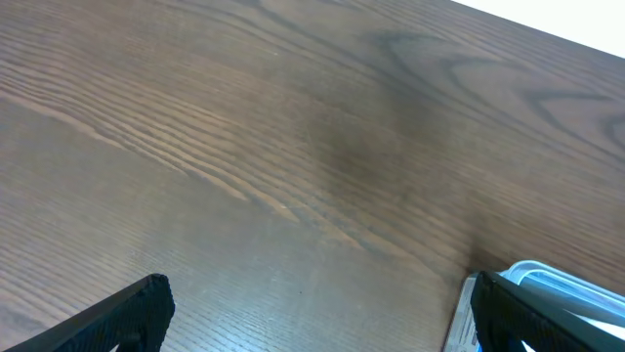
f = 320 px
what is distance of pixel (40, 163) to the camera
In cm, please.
35.3

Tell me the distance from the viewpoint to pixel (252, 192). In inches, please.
13.7

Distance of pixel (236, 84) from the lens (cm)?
38.1

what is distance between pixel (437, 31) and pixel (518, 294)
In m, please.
0.406

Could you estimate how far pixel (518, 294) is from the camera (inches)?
2.9

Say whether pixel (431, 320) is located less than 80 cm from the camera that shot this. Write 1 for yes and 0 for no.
1

